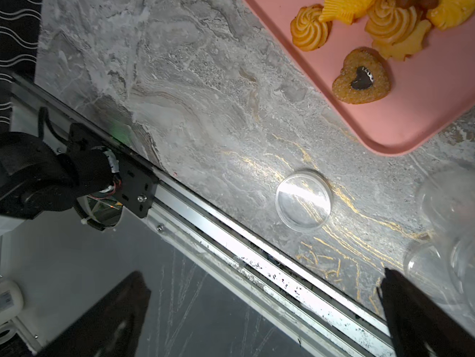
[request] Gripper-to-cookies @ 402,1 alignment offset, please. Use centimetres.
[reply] 10.4 centimetres to the right; 10.0 centimetres up.
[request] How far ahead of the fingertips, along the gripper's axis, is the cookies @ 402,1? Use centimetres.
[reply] 15.4 centimetres.
